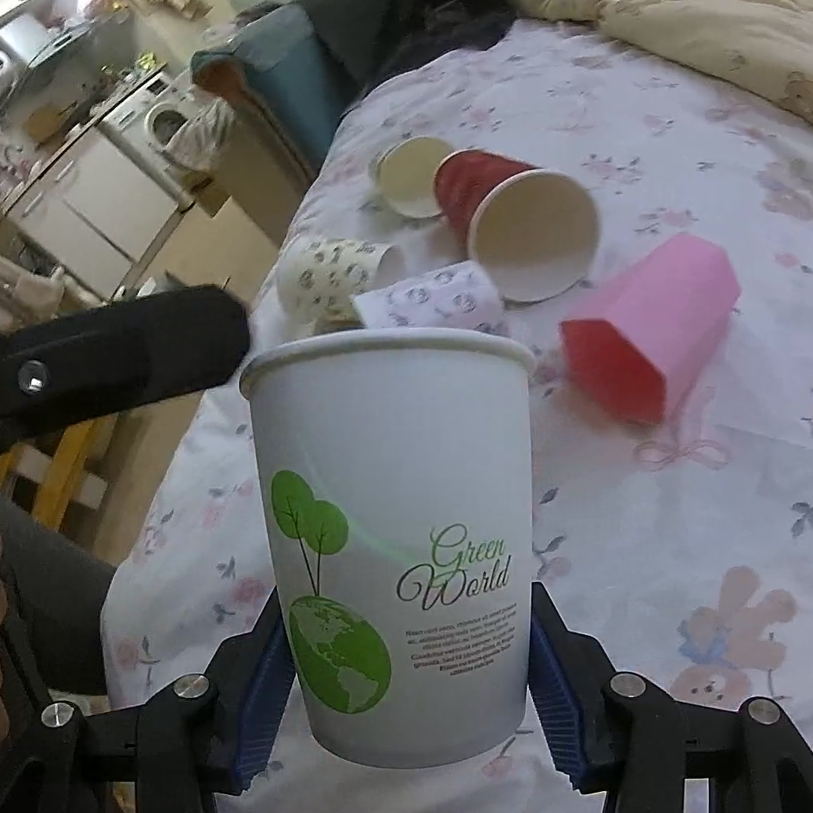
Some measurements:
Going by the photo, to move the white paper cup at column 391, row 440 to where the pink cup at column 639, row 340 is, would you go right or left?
right
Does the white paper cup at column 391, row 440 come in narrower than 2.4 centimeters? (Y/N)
N
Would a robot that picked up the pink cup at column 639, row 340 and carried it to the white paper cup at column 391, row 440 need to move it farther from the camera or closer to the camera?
closer
